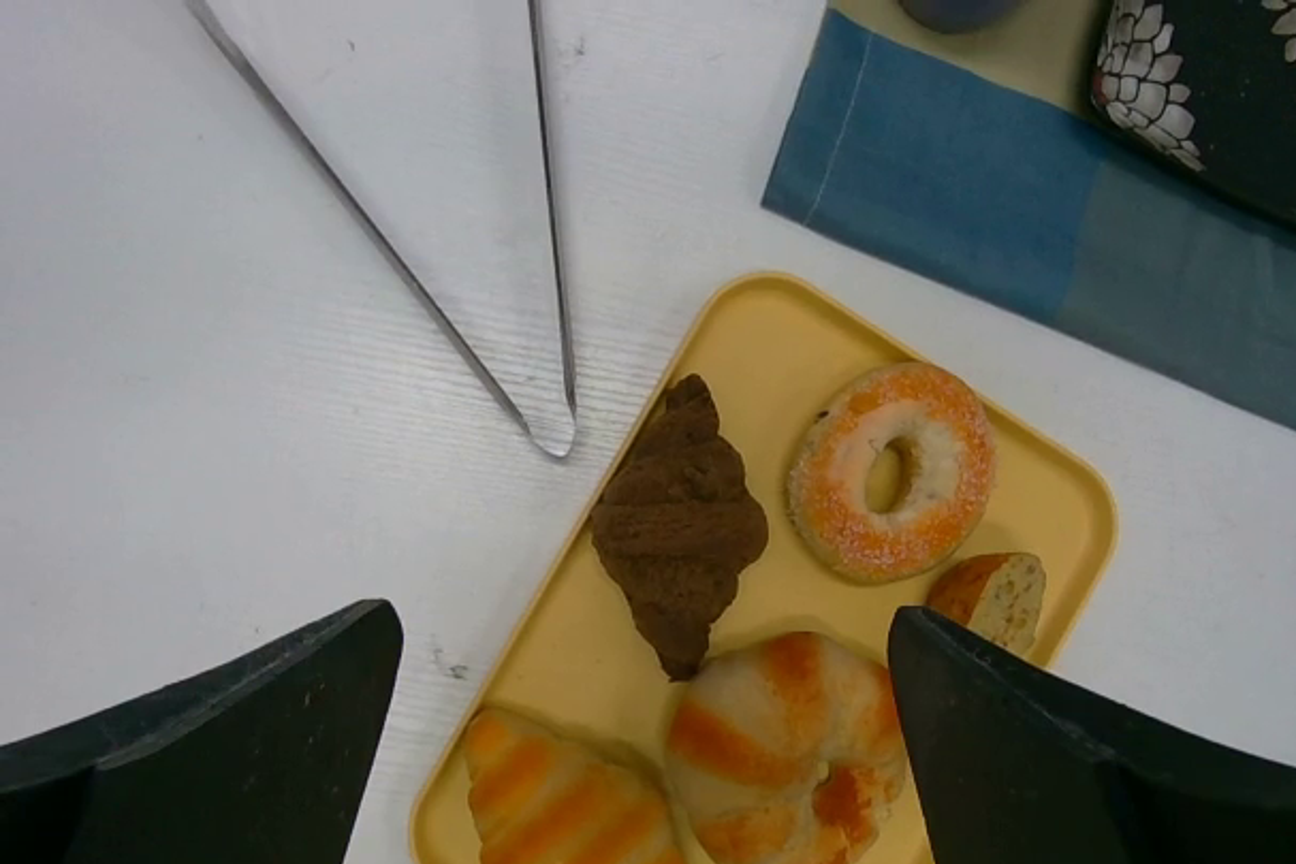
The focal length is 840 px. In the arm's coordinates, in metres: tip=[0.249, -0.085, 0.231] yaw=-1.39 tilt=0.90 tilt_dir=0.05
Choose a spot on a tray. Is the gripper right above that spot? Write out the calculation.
Tray: at (556, 662)
Going straight down, the gripper lands at: (583, 568)
Error right in the picture ≈ -0.011 m
Error up in the picture ≈ -0.041 m
Picture right, in the arm's axes = (cos(yaw), sin(yaw)) = (cos(-1.39), sin(-1.39)) = (0.180, -0.984)
Picture up, in the arm's axes = (-sin(yaw), cos(yaw)) = (0.984, 0.180)
Move = error right * picture right + error up * picture up = -0.011 * (0.180, -0.984) + (-0.041) * (0.984, 0.180) = (-0.042, 0.003) m
Target = tip + move = (0.249, -0.085) + (-0.042, 0.003) = (0.207, -0.082) m
Length of the move = sqrt((-0.042)^2 + 0.003^2) = 0.042 m
Lined up (within 0.02 m)? 0.042 >= 0.02, so no
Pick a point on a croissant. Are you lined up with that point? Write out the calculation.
Croissant: at (588, 854)
Going straight down, the gripper lands at: (583, 568)
Error right in the picture ≈ 0.000 m
Error up in the picture ≈ -0.109 m
Picture right, in the arm's axes = (cos(yaw), sin(yaw)) = (cos(-1.39), sin(-1.39)) = (0.180, -0.984)
Picture up, in the arm's axes = (-sin(yaw), cos(yaw)) = (0.984, 0.180)
Move = error right * picture right + error up * picture up = 0.000 * (0.180, -0.984) + (-0.109) * (0.984, 0.180) = (-0.107, -0.020) m
Target = tip + move = (0.249, -0.085) + (-0.107, -0.020) = (0.142, -0.105) m
Length of the move = sqrt((-0.107)^2 + (-0.020)^2) = 0.109 m
Lined up (within 0.02 m)? 0.109 >= 0.02, so no
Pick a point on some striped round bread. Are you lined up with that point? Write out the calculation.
Striped round bread: at (791, 758)
Going straight down, the gripper lands at: (583, 568)
Error right in the picture ≈ 0.080 m
Error up in the picture ≈ -0.073 m
Picture right, in the arm's axes = (cos(yaw), sin(yaw)) = (cos(-1.39), sin(-1.39)) = (0.180, -0.984)
Picture up, in the arm's axes = (-sin(yaw), cos(yaw)) = (0.984, 0.180)
Move = error right * picture right + error up * picture up = 0.080 * (0.180, -0.984) + (-0.073) * (0.984, 0.180) = (-0.057, -0.092) m
Target = tip + move = (0.249, -0.085) + (-0.057, -0.092) = (0.192, -0.177) m
Length of the move = sqrt((-0.057)^2 + (-0.092)^2) = 0.108 m
Lined up (within 0.02 m)? 0.108 >= 0.02, so no
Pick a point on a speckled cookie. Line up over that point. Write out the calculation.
Speckled cookie: at (993, 598)
Going straight down, the gripper lands at: (583, 568)
Error right in the picture ≈ 0.167 m
Error up in the picture ≈ -0.010 m
Picture right, in the arm's axes = (cos(yaw), sin(yaw)) = (cos(-1.39), sin(-1.39)) = (0.180, -0.984)
Picture up, in the arm's axes = (-sin(yaw), cos(yaw)) = (0.984, 0.180)
Move = error right * picture right + error up * picture up = 0.167 * (0.180, -0.984) + (-0.010) * (0.984, 0.180) = (0.020, -0.166) m
Target = tip + move = (0.249, -0.085) + (0.020, -0.166) = (0.269, -0.251) m
Length of the move = sqrt(0.020^2 + (-0.166)^2) = 0.167 m
Already lined up (within 0.02 m)? 0.167 >= 0.02, so no
